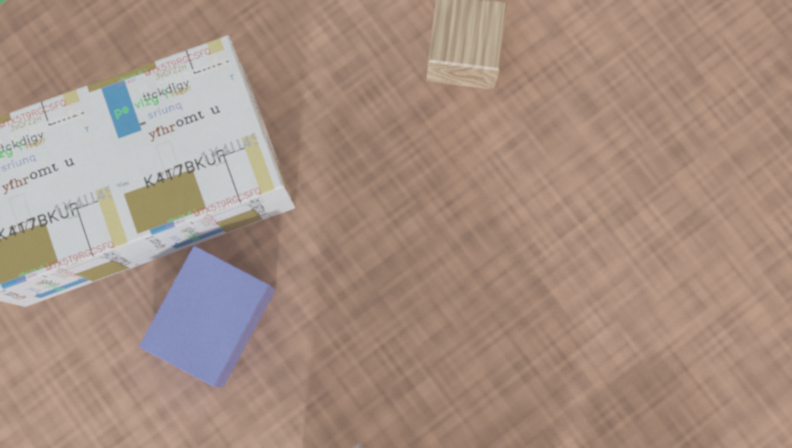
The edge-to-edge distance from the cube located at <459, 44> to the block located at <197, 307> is 4.5 inches.
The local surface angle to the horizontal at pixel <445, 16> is 0°.
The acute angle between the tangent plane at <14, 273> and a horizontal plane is 0°.
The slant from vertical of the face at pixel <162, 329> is 90°.
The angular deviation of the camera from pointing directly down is 9°.
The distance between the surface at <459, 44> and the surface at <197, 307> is 6.1 inches.
